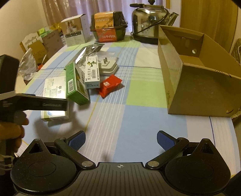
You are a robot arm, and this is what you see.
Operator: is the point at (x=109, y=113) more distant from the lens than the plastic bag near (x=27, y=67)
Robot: Nope
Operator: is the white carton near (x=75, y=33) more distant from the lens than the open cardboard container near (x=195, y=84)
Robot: Yep
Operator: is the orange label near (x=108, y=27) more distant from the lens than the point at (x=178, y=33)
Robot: Yep
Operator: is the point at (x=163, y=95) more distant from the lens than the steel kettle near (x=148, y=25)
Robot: Nope
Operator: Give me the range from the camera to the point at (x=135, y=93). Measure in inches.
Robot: 11.6in or so.
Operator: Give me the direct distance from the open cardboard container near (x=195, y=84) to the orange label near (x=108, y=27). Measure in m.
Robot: ~0.504m
